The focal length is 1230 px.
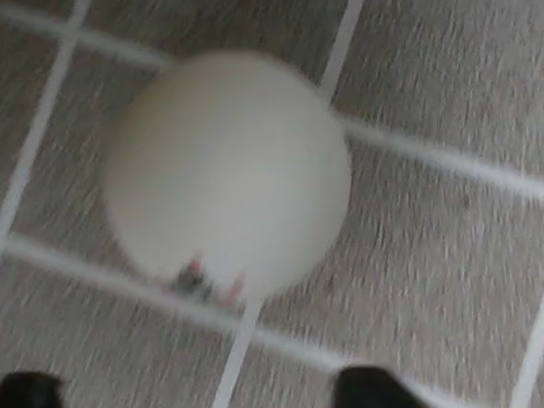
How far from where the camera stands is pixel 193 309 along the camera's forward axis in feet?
0.736

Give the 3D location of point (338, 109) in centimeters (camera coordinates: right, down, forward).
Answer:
(1.2, -1.7, 22.6)

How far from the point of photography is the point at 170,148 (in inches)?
7.44

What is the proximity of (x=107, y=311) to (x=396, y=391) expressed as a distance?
0.393ft

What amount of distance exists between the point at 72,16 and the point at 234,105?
0.054 m

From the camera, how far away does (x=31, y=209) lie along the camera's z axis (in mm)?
225

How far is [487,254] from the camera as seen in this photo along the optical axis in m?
0.225

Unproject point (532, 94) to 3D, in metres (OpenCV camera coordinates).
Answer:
(0.047, -0.020, 0.226)

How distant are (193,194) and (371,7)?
6.1 centimetres

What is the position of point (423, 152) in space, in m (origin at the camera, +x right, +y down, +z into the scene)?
(0.027, -0.009, 0.226)

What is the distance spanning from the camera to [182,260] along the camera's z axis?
0.190 meters

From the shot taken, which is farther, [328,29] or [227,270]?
[328,29]

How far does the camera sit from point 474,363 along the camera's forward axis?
0.734ft

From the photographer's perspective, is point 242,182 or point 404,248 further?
point 404,248

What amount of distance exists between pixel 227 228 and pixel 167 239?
1.0 centimetres

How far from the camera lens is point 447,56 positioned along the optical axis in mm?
227

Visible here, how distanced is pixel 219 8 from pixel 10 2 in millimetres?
40

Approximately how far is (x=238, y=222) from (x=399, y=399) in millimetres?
81

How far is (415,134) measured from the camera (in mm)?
226

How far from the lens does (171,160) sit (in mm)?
189
